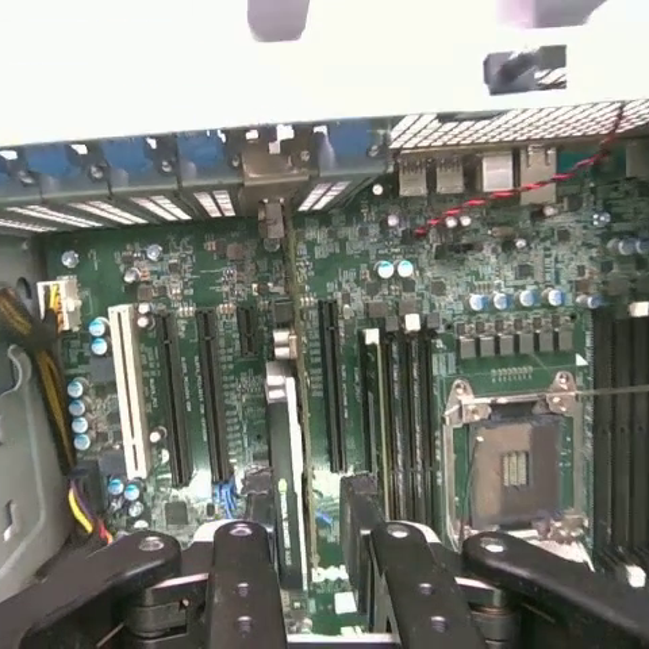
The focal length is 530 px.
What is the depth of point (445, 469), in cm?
28.3
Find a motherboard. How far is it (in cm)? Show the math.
Position in the image: (398, 341)
Opposite edges: (80, 455), (647, 349)
Size in pixels = √((647 - 80)² + (455 - 349)²) = 577 px
Physical size ≈ 30.4 cm
Depth = focal length × physical size / size in pixels = 530 × 30.4 / 577 = 27.9 cm
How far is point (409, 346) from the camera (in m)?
0.270
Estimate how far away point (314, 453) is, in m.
0.278
